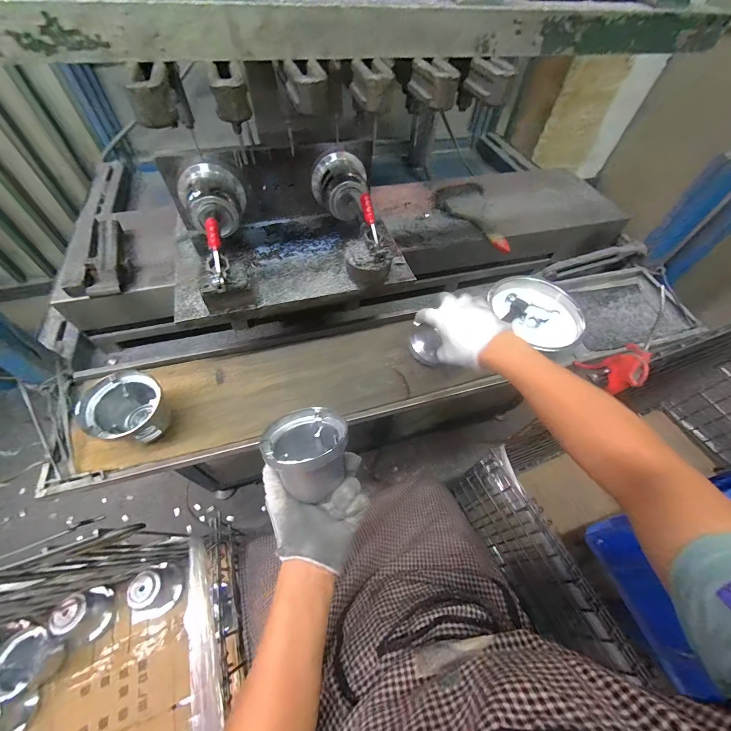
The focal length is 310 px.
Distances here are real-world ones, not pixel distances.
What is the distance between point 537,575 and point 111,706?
2.882 ft

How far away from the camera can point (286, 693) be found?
0.267 metres

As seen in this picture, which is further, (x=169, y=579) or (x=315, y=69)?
(x=169, y=579)

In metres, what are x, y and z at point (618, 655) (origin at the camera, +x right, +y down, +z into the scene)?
(0.455, 0.521, 0.559)

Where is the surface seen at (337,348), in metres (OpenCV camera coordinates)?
(-0.050, -0.031, 0.552)

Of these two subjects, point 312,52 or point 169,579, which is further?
point 169,579

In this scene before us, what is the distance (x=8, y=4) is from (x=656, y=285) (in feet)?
3.322

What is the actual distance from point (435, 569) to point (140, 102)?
65.9 centimetres

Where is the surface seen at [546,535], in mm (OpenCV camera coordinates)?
(380, 356, 653)

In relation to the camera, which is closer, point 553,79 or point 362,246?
point 362,246

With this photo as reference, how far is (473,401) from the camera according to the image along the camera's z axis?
1.031 m

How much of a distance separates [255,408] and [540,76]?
1799 mm

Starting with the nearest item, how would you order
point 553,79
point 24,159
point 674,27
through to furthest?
point 674,27, point 24,159, point 553,79

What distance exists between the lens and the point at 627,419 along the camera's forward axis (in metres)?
0.324

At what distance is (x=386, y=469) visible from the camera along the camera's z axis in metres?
1.194

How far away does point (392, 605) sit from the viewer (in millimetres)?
415

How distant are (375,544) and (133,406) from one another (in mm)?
470

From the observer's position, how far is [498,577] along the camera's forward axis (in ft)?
1.635

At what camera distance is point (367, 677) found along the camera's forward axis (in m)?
0.341

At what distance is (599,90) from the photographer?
4.634 feet

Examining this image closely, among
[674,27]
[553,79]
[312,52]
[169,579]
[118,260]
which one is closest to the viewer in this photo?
[312,52]

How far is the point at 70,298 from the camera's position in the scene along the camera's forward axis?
49.5 cm

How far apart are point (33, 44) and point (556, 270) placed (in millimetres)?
876
